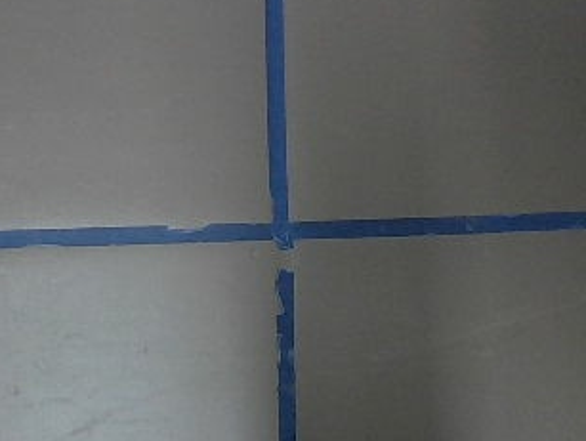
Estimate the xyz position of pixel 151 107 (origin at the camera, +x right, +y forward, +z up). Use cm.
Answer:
(-7.7, 48.3, 6.1)

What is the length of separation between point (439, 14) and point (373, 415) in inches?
8.79

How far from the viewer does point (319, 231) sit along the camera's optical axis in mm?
493

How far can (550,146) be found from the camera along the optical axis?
1.650 feet

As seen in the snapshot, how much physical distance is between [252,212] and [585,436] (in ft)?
0.750

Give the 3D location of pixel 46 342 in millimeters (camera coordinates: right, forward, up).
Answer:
(-137, 481, -68)

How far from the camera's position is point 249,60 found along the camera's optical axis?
48.7 cm

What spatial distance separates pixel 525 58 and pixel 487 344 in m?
0.158

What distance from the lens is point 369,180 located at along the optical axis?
1.622 feet

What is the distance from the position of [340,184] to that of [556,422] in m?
0.184

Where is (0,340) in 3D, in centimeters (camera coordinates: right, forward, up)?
(-16.2, 47.8, -6.6)

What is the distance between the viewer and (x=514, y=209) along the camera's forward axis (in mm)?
502

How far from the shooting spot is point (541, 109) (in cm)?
50.2

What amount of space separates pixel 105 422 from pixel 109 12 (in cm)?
22.5

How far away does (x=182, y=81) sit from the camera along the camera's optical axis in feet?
1.587

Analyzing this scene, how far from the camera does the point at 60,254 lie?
48.0 cm

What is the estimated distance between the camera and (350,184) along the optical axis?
493mm

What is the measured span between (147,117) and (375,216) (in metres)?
0.136
